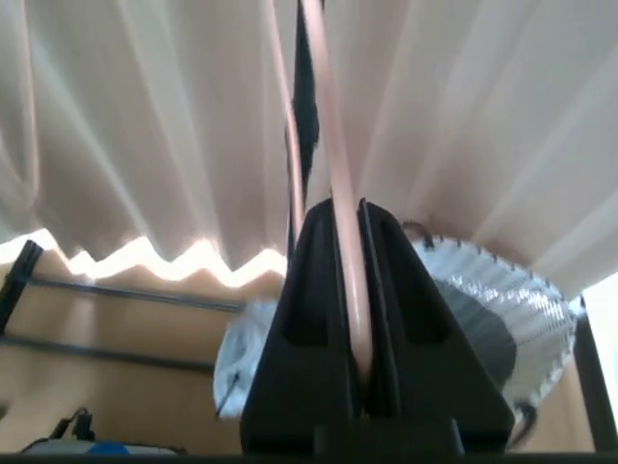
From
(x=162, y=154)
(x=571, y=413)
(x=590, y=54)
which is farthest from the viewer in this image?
(x=571, y=413)

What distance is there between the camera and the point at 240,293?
1.085 metres

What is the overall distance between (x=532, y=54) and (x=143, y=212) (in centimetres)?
80.0

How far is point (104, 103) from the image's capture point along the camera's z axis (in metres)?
0.643

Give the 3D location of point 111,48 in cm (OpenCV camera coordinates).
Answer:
(-25.8, -24.0, 54.7)

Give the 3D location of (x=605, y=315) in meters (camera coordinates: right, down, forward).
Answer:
(0.709, 0.198, 0.968)

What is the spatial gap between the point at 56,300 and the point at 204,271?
1.213 ft

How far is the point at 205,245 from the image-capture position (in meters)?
1.085

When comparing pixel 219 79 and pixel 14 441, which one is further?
pixel 14 441

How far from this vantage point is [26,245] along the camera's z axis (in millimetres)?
1092

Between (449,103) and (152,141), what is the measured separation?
19.60 inches

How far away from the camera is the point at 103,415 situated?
37.26 inches

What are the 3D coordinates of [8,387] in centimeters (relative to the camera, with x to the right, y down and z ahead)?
(-69.3, 35.8, 96.3)

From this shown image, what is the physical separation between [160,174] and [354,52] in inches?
17.10

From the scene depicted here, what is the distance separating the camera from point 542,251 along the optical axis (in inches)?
38.31

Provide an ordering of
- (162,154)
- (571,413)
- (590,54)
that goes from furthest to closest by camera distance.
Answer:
(571,413), (162,154), (590,54)

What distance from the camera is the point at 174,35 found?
543 mm

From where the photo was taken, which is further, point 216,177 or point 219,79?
point 216,177

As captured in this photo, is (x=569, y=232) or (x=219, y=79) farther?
(x=569, y=232)

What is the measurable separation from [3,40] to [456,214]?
2.843ft

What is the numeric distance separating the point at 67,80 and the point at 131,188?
27.8cm

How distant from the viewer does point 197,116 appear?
676 mm

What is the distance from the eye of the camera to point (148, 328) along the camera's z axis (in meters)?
1.034
